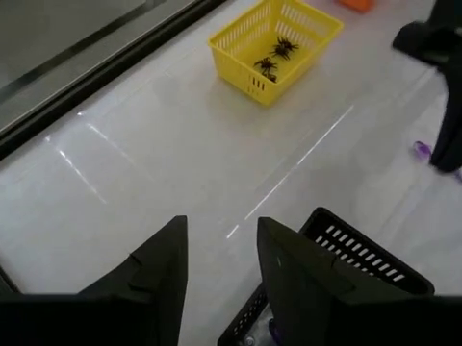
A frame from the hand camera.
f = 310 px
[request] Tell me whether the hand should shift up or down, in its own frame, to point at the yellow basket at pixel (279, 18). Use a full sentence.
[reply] In the end effector's frame, the vertical direction toward the yellow basket at pixel (279, 18) is up.
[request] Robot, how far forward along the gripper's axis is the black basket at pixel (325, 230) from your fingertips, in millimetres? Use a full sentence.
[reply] To be level with the black basket at pixel (325, 230), the gripper must still advance 166 millimetres.
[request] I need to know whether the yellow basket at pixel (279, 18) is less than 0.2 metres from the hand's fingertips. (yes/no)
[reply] No
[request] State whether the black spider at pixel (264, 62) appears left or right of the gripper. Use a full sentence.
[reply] Compared with the jaws, the black spider at pixel (264, 62) is off to the right.
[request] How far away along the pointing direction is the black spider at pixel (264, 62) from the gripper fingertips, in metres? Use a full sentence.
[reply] Measured along the approach axis, the fingertips are short of the black spider at pixel (264, 62) by 0.374 metres.
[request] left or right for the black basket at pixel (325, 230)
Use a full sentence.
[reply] The lateral correction needed for the black basket at pixel (325, 230) is to the right.
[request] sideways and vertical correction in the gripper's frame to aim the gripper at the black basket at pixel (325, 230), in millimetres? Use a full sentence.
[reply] To line the gripper up with the black basket at pixel (325, 230) in its own frame, it should move 114 millimetres to the right and 95 millimetres down.
